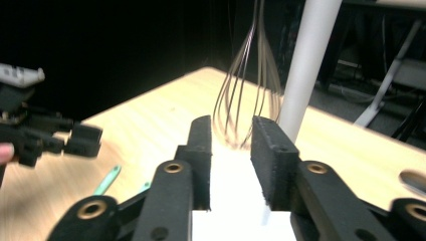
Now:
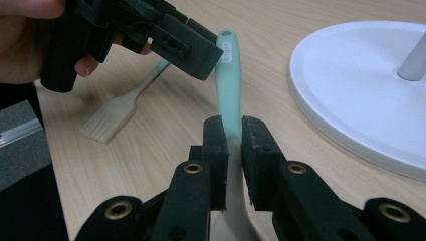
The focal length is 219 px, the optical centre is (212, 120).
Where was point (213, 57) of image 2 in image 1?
moved
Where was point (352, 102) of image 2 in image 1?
out of view
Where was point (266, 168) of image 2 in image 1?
on the gripper
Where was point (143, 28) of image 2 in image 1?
moved
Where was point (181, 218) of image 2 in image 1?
on the gripper
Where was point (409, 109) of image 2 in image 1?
out of view
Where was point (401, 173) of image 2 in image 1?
out of view
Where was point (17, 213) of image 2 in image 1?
out of view
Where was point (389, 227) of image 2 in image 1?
on the gripper
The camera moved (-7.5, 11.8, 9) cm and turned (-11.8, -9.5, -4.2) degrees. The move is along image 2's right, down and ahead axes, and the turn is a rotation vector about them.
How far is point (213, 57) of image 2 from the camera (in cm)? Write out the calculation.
Same point in image 1: it moved, so can't triangulate
Estimated depth ≈ 13.3 cm
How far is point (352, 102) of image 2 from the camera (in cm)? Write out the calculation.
Same point in image 1: out of view, so can't triangulate
Estimated depth ≈ 18.2 cm
